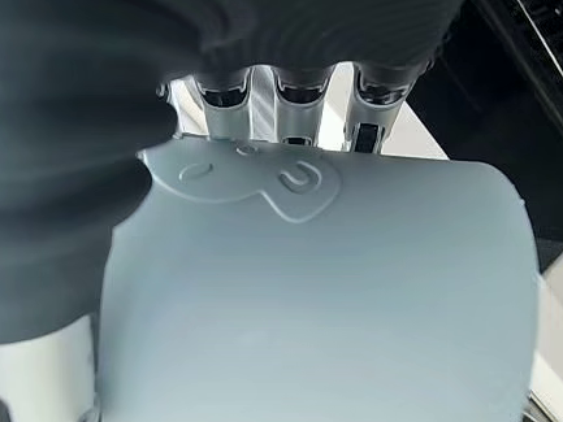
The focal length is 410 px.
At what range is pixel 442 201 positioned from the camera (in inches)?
3.99

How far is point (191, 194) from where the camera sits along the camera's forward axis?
9.7cm

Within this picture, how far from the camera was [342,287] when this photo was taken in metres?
0.087

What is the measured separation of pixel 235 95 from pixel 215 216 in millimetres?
50

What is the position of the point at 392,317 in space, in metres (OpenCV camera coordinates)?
(0.023, 0.023, 0.085)

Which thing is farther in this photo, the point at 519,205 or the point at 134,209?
the point at 519,205

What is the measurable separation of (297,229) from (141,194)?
0.039 metres

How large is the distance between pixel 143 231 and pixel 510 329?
0.081 m

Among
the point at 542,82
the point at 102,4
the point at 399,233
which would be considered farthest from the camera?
the point at 542,82

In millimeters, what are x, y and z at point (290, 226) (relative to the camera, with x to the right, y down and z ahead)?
(2, 4, 93)

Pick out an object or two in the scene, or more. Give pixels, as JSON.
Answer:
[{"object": "cup", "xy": [314, 321]}]

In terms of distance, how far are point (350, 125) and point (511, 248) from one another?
71 mm

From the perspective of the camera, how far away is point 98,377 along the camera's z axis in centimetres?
8.6

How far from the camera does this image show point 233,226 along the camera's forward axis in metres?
0.092

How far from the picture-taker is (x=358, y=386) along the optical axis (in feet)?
0.276

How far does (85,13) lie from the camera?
0.149ft

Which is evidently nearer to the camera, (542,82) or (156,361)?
(156,361)

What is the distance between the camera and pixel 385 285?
0.288ft
